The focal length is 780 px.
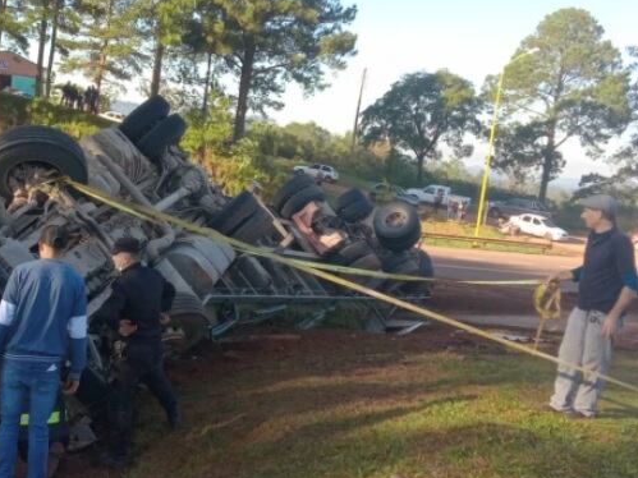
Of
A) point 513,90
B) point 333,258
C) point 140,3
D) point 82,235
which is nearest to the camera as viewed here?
point 82,235

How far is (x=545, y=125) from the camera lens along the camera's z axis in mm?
52848

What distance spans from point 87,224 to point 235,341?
2.57 meters

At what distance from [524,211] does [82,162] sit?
42249 mm

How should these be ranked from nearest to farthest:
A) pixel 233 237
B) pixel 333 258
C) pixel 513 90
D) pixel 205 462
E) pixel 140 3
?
1. pixel 205 462
2. pixel 233 237
3. pixel 333 258
4. pixel 140 3
5. pixel 513 90

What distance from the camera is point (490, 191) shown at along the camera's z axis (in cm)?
5493

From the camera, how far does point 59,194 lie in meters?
6.37

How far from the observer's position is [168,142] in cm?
819

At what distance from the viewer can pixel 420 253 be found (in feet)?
37.5

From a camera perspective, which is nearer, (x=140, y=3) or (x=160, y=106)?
(x=160, y=106)

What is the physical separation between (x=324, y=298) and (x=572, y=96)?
47.3 metres

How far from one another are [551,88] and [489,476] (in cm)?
5156

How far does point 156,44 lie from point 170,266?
31.4 meters

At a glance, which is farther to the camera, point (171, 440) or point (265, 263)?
point (265, 263)

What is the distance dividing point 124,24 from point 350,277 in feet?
89.2

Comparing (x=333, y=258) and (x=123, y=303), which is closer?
(x=123, y=303)

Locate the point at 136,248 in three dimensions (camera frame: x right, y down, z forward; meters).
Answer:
(-1.25, 0.07, 5.25)

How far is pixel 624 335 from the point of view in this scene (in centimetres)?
1270

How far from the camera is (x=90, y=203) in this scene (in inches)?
259

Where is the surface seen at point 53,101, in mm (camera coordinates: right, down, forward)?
(-12335, -6390, 35002)

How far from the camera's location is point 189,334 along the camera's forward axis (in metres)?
6.51

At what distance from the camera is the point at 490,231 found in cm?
3674

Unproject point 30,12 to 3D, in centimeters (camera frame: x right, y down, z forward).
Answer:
(-1103, -869, 2867)
